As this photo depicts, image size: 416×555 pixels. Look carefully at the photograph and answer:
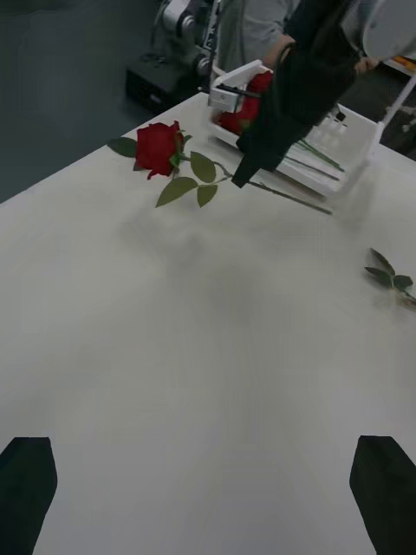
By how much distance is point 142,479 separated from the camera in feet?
1.098

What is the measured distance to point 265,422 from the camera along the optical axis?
0.403 m

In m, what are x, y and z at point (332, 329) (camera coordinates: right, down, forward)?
(0.195, 0.079, 0.523)

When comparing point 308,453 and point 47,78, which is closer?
point 308,453

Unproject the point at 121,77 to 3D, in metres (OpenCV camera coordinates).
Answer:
(-0.621, -1.478, 2.485)

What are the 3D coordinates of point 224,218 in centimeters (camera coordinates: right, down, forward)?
(3.3, -10.8, 61.9)

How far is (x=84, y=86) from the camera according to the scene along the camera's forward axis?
228.0cm

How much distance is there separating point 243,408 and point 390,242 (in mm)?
521

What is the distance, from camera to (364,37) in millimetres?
336

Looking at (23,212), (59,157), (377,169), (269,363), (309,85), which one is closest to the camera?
(309,85)

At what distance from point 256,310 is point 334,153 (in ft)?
2.002

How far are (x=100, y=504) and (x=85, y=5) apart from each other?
13.435 feet

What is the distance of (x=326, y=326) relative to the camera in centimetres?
52.3

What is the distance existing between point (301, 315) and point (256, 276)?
0.093 m

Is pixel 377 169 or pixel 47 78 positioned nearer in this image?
pixel 377 169

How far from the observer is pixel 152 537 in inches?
12.14

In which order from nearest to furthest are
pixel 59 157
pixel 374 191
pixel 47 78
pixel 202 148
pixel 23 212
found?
pixel 23 212
pixel 202 148
pixel 374 191
pixel 59 157
pixel 47 78

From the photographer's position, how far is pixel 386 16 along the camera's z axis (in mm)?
320

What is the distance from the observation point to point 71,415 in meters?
0.353

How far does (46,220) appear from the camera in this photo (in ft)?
1.666

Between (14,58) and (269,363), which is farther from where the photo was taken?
(14,58)

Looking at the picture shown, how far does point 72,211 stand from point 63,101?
78.25 inches

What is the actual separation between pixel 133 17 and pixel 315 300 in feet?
12.675
